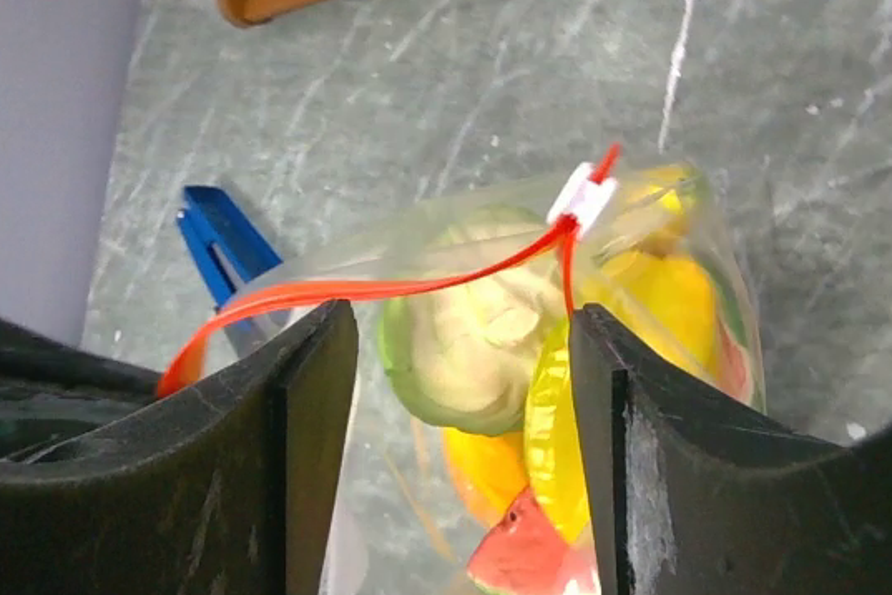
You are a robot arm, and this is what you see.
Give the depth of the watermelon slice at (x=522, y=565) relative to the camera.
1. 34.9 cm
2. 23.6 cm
2.
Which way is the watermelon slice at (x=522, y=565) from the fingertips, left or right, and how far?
right by 1.6 cm
